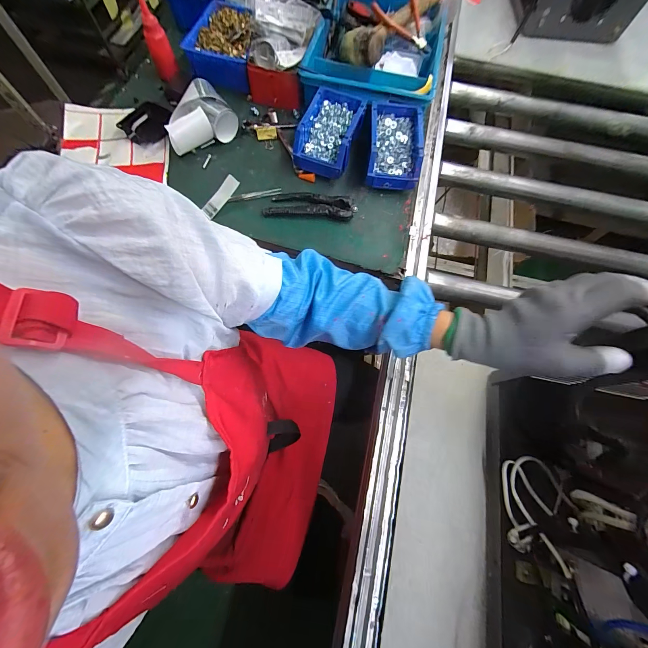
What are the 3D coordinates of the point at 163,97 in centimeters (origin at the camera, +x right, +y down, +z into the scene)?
(-36.8, -52.1, 64.9)

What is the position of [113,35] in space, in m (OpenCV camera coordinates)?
(-1.290, -1.763, 1.728)

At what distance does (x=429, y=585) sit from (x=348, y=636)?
0.400ft

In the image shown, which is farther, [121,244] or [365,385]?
[365,385]

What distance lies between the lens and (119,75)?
1843 mm

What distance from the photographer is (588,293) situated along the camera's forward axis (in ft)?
0.799

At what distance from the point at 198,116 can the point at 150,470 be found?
2.069 feet

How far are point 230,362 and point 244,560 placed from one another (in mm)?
440

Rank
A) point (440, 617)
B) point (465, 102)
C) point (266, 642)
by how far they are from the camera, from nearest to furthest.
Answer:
point (440, 617), point (266, 642), point (465, 102)

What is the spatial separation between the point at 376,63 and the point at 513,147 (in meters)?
0.408

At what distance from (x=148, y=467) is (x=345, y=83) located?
0.724 meters

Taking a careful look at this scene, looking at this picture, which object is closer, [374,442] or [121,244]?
[121,244]

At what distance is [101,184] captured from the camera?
16.3 cm

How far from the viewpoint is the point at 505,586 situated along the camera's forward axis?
1.243 feet

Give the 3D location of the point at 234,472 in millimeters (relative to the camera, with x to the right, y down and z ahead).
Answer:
(-70, 116, 221)

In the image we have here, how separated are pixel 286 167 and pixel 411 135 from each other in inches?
10.54

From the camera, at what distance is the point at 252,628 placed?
1.592 feet

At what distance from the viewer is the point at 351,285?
0.338 meters

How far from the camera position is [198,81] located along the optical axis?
1.890 feet

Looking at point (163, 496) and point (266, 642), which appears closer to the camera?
point (163, 496)

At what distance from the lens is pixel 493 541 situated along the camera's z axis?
15.33 inches

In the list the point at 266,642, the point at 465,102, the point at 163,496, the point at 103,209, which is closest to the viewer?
the point at 103,209

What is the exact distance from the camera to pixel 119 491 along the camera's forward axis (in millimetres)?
160
